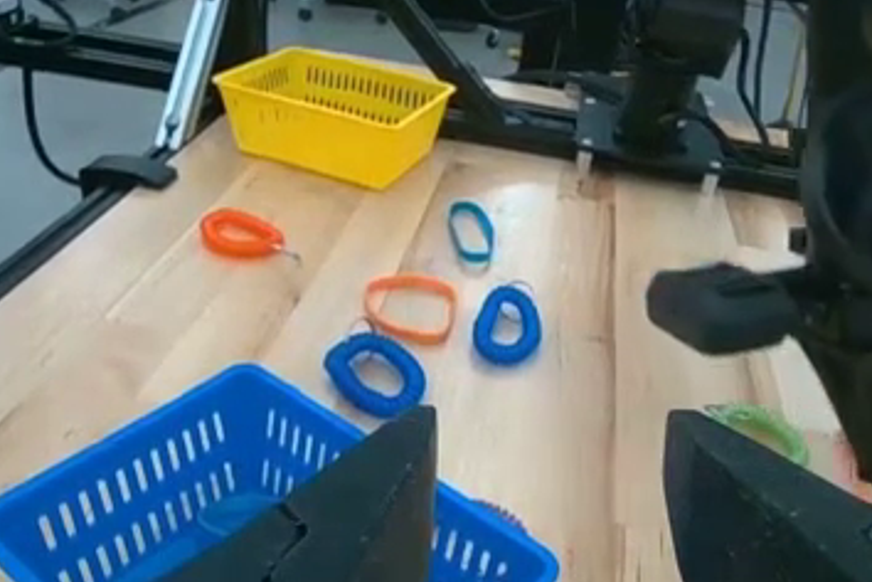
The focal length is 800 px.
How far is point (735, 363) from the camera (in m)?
0.469
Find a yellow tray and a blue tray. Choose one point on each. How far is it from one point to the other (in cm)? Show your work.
Yellow tray: at (346, 127), depth ≈ 56.9 cm
Blue tray: at (89, 528), depth ≈ 27.8 cm
Gap in the image plane ≈ 20.6 cm
Depth gap = 56.9 - 27.8 = 29.1 cm
Straight-line distance = sqrt(gap in the image plane^2 + depth gap^2) = sqrt(20.6^2 + 29.1^2) = 35.7 cm
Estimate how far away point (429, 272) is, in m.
0.508
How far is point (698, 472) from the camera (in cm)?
9.3
